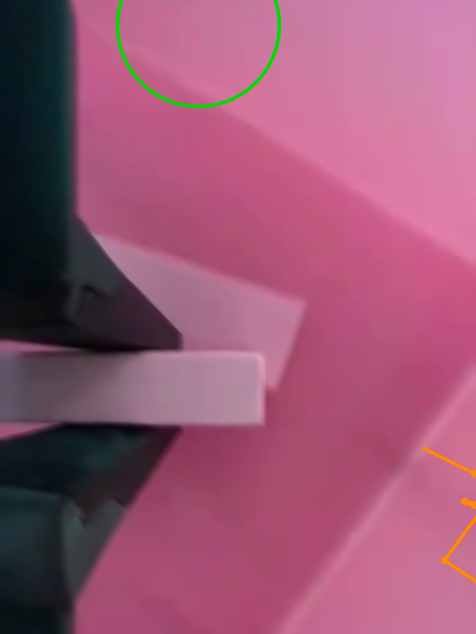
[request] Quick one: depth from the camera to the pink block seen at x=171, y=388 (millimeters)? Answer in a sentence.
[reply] From where the picture was taken, the pink block seen at x=171, y=388 is about 82 millimeters away.
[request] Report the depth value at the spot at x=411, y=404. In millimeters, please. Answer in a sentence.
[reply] The distance from the camera to the spot at x=411, y=404 is 121 millimeters.
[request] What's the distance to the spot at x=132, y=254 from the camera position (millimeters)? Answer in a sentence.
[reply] The spot at x=132, y=254 appears at a camera distance of 133 millimeters.
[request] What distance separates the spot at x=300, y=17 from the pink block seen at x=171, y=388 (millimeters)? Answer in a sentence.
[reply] Measured point to point, the spot at x=300, y=17 and the pink block seen at x=171, y=388 are 126 millimeters apart.
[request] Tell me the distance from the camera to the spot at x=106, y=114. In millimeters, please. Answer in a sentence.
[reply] From the lens, the spot at x=106, y=114 is about 143 millimeters away.
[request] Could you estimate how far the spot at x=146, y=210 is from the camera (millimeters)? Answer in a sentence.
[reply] The camera sees the spot at x=146, y=210 at a depth of 138 millimeters.
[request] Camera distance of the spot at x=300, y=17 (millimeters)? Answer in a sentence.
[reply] Looking through the camera, the spot at x=300, y=17 is about 139 millimeters away.
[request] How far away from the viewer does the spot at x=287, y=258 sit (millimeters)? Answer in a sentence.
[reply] The camera is separated from the spot at x=287, y=258 by 131 millimeters.
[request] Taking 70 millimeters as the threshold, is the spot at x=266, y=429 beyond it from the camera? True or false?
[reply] True
